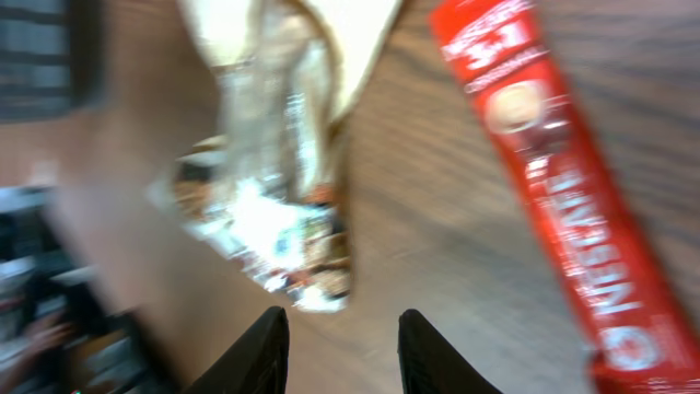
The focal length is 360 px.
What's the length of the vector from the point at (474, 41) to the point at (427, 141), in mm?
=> 44 mm
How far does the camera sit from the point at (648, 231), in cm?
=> 11.2 cm
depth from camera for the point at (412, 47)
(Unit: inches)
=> 6.1 in
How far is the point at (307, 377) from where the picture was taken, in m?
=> 0.236 m
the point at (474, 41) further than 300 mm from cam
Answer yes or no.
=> no
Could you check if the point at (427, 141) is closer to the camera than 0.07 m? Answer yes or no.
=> no
